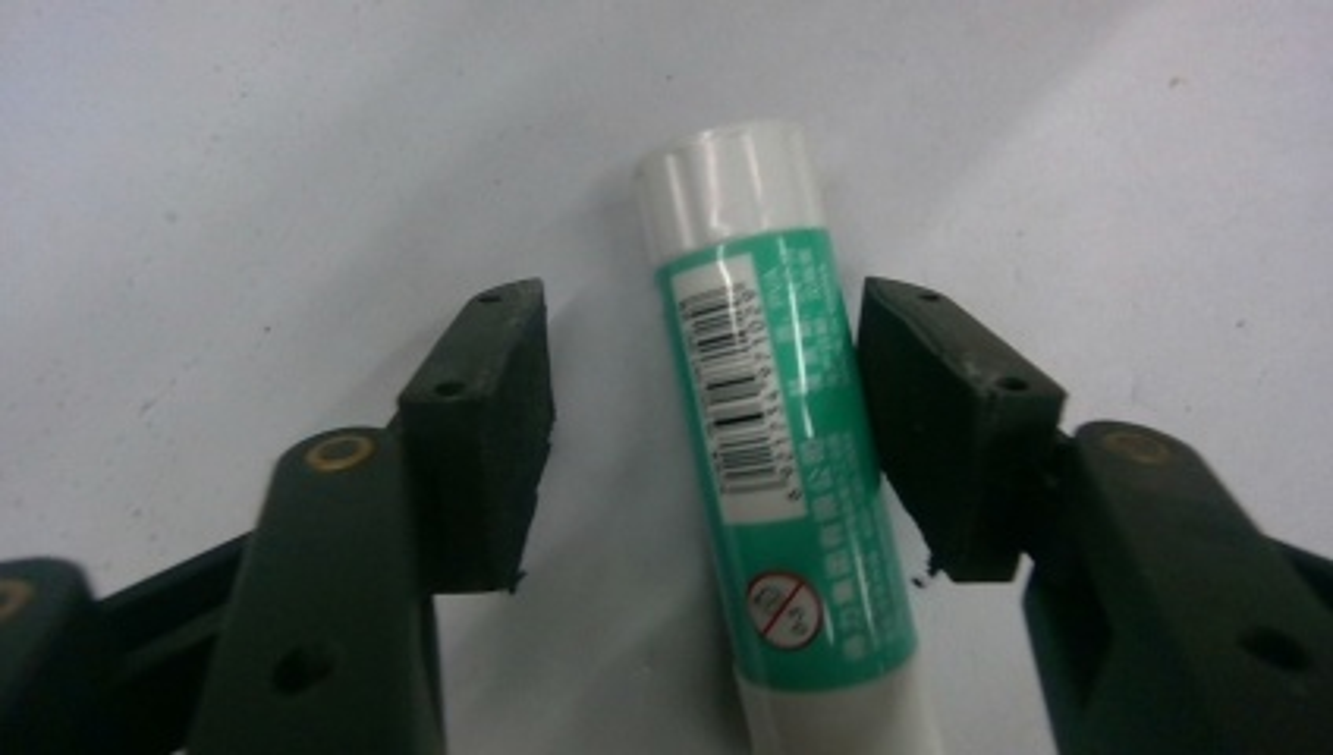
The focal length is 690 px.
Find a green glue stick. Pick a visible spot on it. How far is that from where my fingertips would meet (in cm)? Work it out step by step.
Where the fingertips would meet: pixel (697, 348), depth ≈ 10.8 cm
Green glue stick: pixel (784, 426), depth ≈ 8.5 cm
Ahead = object depth − fingertip depth = 8.5 − 10.8 = -2.3 cm
Right of the fingertips ≈ 1.0 cm
Down from the fingertips ≈ 1.1 cm
Distance = √(ahead² + right² + down²) = √((-2.3)² + 1.0² + 1.1²) = 2.7 cm
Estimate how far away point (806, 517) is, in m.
0.084
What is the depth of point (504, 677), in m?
0.107
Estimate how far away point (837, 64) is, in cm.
11.0
